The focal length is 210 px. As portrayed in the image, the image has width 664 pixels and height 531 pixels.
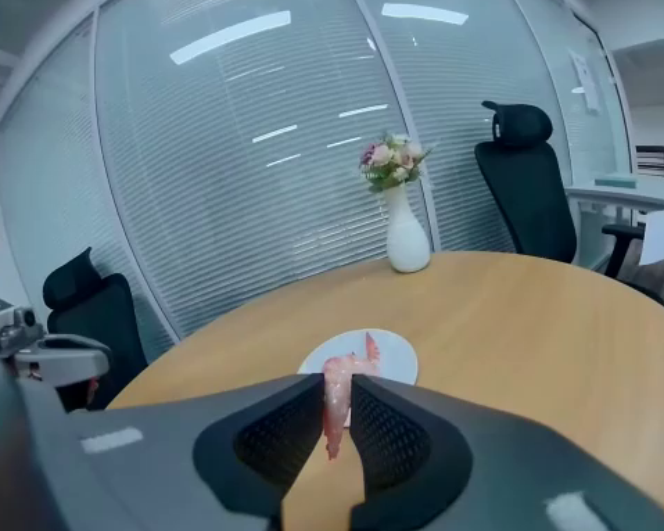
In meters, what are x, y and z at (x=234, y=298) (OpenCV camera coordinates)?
(-0.365, 0.123, 0.741)

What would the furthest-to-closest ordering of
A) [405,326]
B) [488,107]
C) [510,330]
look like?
[488,107] > [405,326] > [510,330]

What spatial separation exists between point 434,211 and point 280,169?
559 millimetres

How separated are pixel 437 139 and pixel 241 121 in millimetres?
681

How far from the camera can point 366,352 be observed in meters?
0.264

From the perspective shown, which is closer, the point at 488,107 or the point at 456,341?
the point at 456,341

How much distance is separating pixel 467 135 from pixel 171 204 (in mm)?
1134

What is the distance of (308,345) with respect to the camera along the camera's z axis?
334mm

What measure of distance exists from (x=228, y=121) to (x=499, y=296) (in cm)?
86.7

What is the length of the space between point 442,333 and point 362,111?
2.334ft

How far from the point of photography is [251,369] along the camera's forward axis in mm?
312

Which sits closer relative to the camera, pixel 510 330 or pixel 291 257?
pixel 510 330

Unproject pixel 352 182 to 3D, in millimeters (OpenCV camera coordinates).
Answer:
(69, -280, 676)

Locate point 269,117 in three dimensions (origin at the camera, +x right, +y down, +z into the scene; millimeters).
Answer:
(-205, -487, 594)

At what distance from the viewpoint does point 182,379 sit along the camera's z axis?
1.074ft

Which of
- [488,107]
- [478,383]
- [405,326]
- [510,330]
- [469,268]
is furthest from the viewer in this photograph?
[488,107]

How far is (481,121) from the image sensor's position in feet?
2.103

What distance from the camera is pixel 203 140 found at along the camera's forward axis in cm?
58.9

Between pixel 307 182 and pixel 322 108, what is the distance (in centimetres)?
25.5

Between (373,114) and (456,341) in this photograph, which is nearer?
(456,341)

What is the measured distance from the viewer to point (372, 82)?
1.925ft

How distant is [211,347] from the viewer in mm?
422

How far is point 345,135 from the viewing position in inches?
24.91
